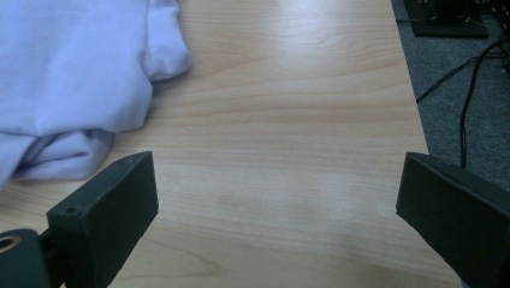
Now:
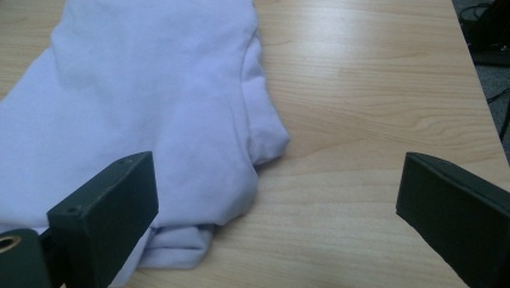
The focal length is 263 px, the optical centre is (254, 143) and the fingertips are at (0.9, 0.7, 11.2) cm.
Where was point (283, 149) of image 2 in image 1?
[184, 66]
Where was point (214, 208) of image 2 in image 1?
[102, 113]
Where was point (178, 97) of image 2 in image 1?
[79, 22]
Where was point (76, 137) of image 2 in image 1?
out of view
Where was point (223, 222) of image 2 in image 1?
[111, 128]
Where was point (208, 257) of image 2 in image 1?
[103, 167]
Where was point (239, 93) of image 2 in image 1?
[143, 15]
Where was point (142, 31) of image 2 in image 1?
out of view
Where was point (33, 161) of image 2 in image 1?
out of view
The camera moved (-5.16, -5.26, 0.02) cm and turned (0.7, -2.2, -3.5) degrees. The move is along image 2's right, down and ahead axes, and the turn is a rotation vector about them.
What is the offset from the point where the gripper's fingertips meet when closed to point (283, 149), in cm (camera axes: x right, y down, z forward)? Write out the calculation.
Match in image 1: (184, 66)
Lens distortion: small
With the camera's turn undone = (184, 66) rotated by (-0.7, 2.2, 3.5) degrees = (200, 66)
Parallax in x = 200 - 283 = -83 px
Pixels from centre = 200 - 254 = -54 px
Depth = (focal length * move right - pixels from centre * move ahead) / parallax = (263 * (-5.16) - (-54) * 0.02) / (-83) = (-1357.08 - (-1.08)) / (-83) = -1356 / (-83) = 16.3 cm
Right of the camera = (x - centre x) * depth / focal length = (283 - 254) * 16.3 / 263 = 1.8 cm
Down from the camera = (y - centre y) * depth / focal length = (149 - 143) * 16.3 / 263 = 0.4 cm
From the fingertips = (right, down, depth) - fingertips = (1.8, 0.4, 16.3) - (0.9, 0.7, 11.2) = (0.9, -0.3, 5.1) cm
Between the fingers? no
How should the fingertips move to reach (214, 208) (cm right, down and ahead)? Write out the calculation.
Match in image 1: (102, 113)
Lens distortion: small
With the camera's turn undone = (102, 113) rotated by (-0.7, 2.2, 3.5) degrees = (117, 108)
Parallax in y = 108 - 208 = -100 px
Pixels from centre = 108 - 143 = -35 px
Depth = (focal length * move down - pixels from centre * move ahead) / parallax = (263 * (-5.26) - (-35) * 0.02) / (-100) = (-1383.38 - (-0.7)) / (-100) = -1382.68 / (-100) = 13.8 cm
Right of the camera = (x - centre x) * depth / focal length = (214 - 254) * 13.8 / 263 = -2.1 cm
Down from the camera = (y - centre y) * depth / focal length = (208 - 143) * 13.8 / 263 = 3.4 cm
From the fingertips = (right, down, depth) - fingertips = (-2.1, 3.4, 13.8) - (0.9, 0.7, 11.2) = (-3.0, 2.7, 2.6) cm
Between the fingers? no
